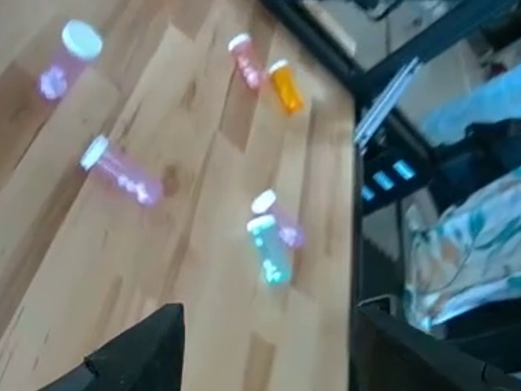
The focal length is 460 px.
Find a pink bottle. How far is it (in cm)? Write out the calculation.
Location: (102, 158)
Edge pixels: (88, 148), (156, 202)
Span in the image = √((156 - 88)² + (202 - 148)²) = 87 px
Real span ≈ 6.6 cm
Distance = focal length × real span / span in the image = 460 × 6.6 / 87 = 34.9 cm
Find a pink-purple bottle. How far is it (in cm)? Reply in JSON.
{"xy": [266, 206], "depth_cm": 46.1}
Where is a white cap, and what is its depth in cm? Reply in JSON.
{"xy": [81, 38], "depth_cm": 39.0}
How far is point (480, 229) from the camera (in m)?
2.658
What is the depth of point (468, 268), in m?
2.501
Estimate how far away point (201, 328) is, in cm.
36.7
